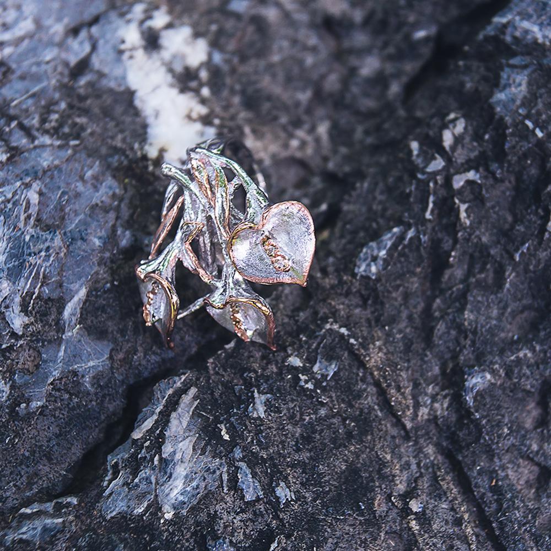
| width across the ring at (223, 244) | 1 inch |
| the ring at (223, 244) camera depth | 5 inches |
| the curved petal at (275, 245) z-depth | 5 inches |
